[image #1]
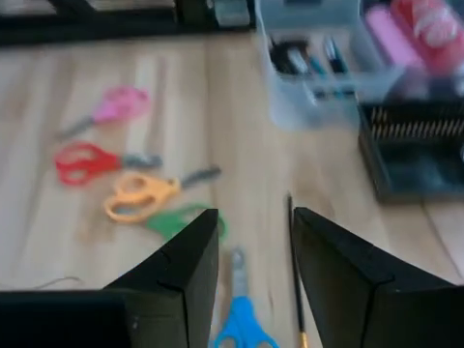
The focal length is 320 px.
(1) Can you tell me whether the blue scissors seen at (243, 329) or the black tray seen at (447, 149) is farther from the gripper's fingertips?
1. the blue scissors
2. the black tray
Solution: 2. the black tray
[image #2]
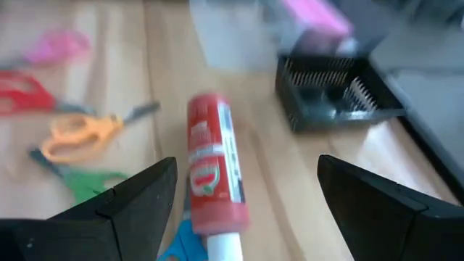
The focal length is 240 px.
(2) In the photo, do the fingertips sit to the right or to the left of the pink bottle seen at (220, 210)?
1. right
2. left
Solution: 1. right
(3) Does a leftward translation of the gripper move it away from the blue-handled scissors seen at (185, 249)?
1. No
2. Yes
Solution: 1. No
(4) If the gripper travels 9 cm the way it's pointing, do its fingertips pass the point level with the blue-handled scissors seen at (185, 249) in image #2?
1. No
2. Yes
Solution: 2. Yes
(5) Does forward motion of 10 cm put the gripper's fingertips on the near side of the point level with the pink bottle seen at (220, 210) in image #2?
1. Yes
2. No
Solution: 2. No
